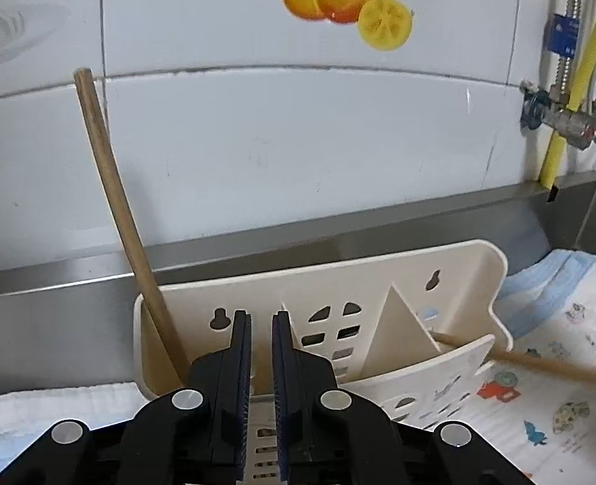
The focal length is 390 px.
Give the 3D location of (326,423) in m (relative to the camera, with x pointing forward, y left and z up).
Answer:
(0.077, -0.007, -0.039)

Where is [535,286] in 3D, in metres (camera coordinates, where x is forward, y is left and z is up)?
(0.419, -0.298, -0.057)

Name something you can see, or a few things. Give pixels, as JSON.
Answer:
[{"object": "cream slotted utensil holder", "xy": [421, 321]}]

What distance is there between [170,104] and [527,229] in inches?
16.10

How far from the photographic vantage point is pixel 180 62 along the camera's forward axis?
0.19 m

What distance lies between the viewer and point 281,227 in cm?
27.4

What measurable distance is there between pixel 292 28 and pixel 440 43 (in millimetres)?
123

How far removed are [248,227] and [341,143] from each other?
87 mm

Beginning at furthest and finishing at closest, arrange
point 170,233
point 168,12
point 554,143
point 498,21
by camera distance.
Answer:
1. point 554,143
2. point 498,21
3. point 170,233
4. point 168,12

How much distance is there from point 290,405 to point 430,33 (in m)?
0.27

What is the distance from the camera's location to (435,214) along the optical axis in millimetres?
311

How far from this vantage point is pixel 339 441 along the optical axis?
0.07m

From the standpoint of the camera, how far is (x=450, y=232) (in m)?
0.33

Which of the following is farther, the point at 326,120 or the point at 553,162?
the point at 553,162

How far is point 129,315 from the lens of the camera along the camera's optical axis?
8.84 inches

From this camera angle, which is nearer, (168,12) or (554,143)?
(168,12)

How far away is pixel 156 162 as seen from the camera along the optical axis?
213mm

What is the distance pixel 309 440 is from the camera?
0.07 metres
